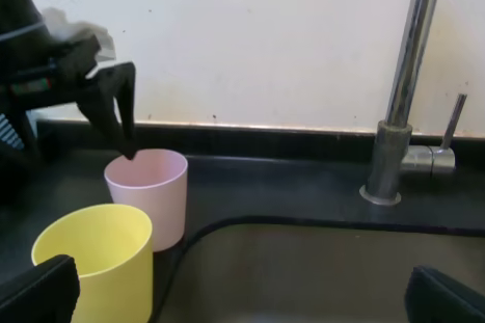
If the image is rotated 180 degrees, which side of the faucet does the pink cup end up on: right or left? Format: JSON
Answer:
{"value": "right"}
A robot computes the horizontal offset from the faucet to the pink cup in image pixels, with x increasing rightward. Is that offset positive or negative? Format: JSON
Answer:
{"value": "negative"}
